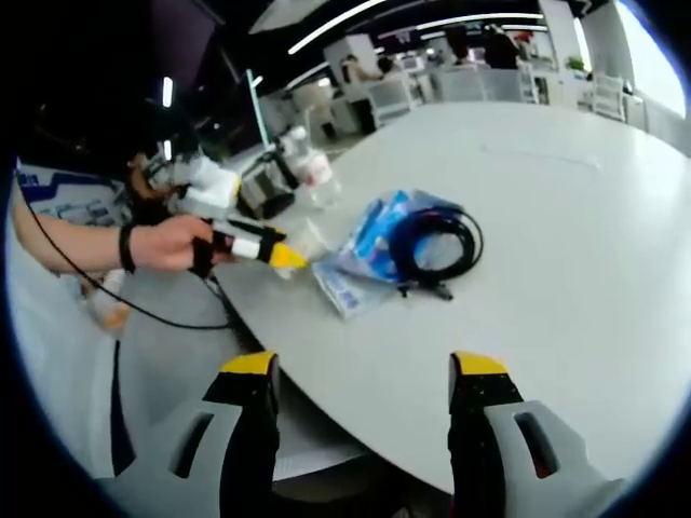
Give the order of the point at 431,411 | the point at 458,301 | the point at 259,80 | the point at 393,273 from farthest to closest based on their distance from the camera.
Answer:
the point at 259,80 → the point at 393,273 → the point at 458,301 → the point at 431,411

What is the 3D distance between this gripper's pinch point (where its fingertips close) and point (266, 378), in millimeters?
68

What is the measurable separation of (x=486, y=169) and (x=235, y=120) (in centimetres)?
70.8

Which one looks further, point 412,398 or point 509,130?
point 509,130

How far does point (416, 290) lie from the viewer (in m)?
0.25

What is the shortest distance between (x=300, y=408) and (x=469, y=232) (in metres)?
0.28

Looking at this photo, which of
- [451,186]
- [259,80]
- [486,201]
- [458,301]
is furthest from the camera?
[259,80]

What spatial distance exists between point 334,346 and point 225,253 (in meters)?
0.19

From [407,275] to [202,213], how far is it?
0.844 feet

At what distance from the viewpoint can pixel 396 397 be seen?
17.2 cm

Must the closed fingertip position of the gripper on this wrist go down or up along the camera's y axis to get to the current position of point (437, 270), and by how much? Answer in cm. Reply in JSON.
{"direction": "up", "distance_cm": 3.7}

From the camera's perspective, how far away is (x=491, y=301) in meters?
0.20

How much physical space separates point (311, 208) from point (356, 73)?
320.7 cm

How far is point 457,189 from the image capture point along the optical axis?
0.35 metres

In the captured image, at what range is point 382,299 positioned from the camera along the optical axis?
25.5 cm

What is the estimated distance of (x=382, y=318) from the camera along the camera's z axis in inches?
9.42

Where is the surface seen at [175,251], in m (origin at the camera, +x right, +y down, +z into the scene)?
(-0.235, -0.001, 0.230)

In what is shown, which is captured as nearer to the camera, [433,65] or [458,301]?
[458,301]

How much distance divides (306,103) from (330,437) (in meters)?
5.05

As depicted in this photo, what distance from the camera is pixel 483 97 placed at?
0.78 metres

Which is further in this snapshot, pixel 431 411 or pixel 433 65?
pixel 433 65

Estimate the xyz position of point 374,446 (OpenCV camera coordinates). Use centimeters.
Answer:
(1.5, 16.5, 14.4)

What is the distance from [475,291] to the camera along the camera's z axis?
0.22 m

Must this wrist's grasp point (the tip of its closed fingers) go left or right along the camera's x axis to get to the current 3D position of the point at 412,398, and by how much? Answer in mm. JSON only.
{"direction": "right", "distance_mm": 38}

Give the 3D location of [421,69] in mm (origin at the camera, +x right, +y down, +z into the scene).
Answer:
(956, -2695, 2464)

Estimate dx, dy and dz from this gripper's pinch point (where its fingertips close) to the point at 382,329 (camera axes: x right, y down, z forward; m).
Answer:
(0.016, 0.025, 0.102)

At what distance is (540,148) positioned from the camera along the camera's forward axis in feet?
1.17
